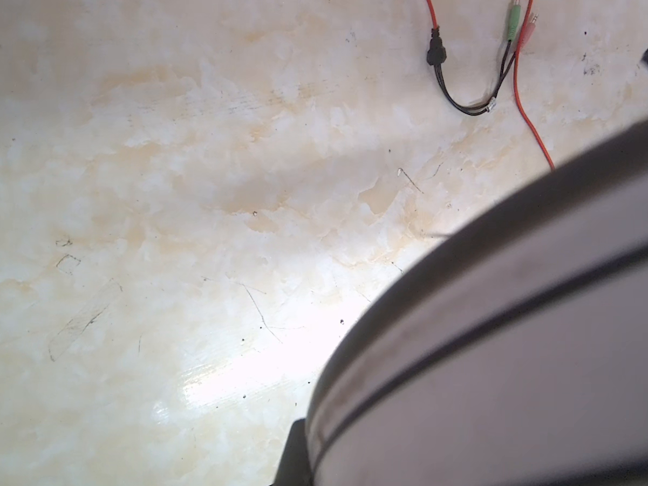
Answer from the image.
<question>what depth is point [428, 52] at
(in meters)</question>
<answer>0.343 meters</answer>
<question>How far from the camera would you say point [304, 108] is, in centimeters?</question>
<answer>31.6 centimeters</answer>
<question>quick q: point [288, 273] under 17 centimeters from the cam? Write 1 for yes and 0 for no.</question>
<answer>0</answer>
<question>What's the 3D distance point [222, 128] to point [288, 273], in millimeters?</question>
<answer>128 millimeters</answer>
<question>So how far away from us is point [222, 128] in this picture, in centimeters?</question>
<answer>29.7 centimeters</answer>
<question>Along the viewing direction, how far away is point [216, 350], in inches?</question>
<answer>12.3 inches</answer>
